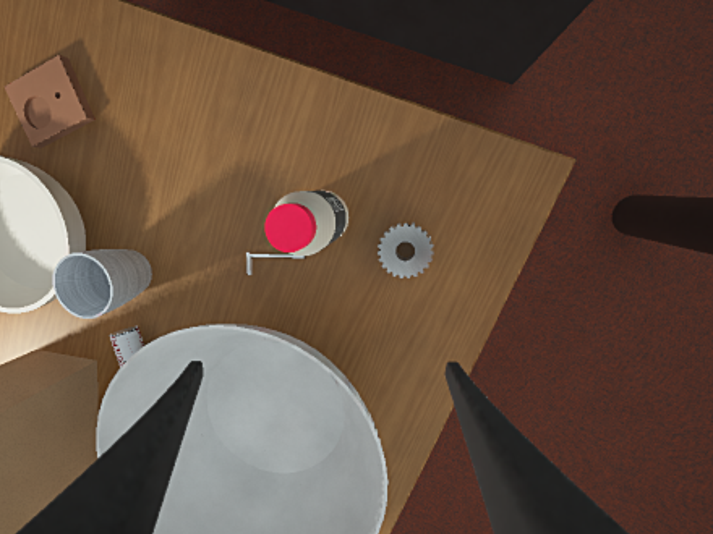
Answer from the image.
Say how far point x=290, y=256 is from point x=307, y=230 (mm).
116

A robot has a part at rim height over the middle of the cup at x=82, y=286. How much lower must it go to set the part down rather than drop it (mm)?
63

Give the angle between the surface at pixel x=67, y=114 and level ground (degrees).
0

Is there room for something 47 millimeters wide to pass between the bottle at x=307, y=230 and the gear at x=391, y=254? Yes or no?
No.

